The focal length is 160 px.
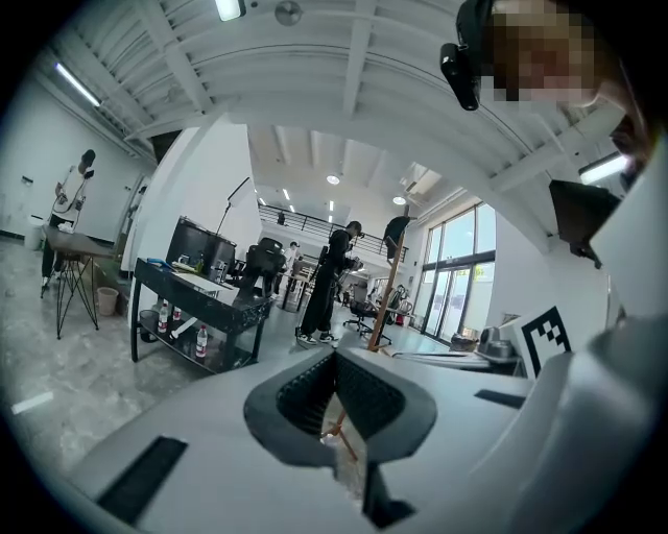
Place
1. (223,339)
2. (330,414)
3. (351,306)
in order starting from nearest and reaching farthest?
(330,414)
(223,339)
(351,306)

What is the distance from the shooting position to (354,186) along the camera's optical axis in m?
5.709

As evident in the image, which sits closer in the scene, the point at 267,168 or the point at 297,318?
the point at 297,318

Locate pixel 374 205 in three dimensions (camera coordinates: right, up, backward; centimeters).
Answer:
(171.2, 263.1, -611.9)

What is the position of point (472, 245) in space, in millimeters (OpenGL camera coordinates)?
(4056, 703, -3680)

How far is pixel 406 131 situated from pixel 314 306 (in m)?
2.242

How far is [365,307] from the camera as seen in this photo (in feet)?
11.111

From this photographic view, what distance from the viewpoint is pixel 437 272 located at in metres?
4.931

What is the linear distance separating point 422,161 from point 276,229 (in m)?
5.608

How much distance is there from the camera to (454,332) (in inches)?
141.02

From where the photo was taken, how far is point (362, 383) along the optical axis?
0.074 m

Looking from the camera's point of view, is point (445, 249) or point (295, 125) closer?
point (295, 125)

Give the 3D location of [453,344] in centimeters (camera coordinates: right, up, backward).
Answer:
(283.7, -176.5, -296.6)

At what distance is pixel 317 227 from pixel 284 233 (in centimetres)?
140.0

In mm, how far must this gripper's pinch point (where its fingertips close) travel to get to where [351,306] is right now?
3554

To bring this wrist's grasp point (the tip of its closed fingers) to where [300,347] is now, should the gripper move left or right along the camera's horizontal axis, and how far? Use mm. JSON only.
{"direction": "left", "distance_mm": 383}

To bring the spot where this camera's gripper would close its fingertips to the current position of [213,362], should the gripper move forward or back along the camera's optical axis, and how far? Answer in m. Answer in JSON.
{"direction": "forward", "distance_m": 0.719}

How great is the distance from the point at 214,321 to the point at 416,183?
597.9 centimetres

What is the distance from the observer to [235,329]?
703 mm

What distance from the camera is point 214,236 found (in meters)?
2.128

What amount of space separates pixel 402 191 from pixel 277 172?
485.2 cm

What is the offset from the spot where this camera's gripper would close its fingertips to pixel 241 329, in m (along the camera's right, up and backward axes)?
(-0.499, -0.268, -0.647)

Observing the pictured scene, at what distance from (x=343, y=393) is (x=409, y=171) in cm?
617.8

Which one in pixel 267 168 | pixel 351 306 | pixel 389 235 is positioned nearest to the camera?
pixel 389 235

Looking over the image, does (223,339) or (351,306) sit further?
(351,306)

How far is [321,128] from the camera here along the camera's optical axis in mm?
1341

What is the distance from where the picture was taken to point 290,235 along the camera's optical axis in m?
6.059
